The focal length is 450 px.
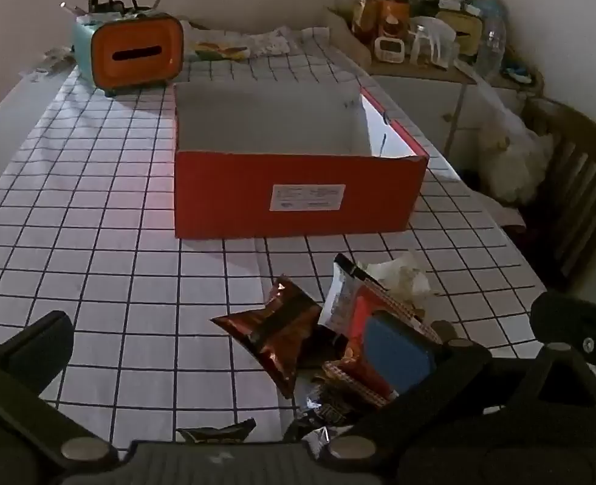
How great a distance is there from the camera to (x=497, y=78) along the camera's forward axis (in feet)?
3.728

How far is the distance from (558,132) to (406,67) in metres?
0.475

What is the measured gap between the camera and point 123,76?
754 millimetres

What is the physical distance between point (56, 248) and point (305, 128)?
38.7 cm

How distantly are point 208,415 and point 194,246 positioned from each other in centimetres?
20.4

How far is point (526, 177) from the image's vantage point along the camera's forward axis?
1.070 metres

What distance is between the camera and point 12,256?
0.417 metres

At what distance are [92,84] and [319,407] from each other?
0.705 meters

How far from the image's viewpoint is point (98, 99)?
75.1cm

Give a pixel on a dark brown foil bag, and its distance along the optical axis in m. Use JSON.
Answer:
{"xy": [273, 338], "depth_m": 0.343}

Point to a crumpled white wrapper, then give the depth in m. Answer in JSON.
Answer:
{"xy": [400, 275], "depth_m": 0.422}

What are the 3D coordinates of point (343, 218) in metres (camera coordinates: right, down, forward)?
(0.052, -0.026, 0.515)

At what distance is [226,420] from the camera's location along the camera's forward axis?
0.330 metres

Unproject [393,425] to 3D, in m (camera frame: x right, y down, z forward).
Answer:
(0.017, 0.030, 0.070)

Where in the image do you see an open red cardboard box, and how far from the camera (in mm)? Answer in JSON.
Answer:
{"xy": [298, 190], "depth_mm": 470}

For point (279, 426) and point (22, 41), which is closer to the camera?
point (279, 426)

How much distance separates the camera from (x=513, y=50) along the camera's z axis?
4.117ft

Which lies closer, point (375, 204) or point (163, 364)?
point (163, 364)

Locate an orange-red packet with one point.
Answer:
(357,332)

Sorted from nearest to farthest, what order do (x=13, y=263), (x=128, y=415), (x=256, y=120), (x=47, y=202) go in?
1. (x=128, y=415)
2. (x=13, y=263)
3. (x=47, y=202)
4. (x=256, y=120)

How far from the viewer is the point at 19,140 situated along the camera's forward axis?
60.8 cm
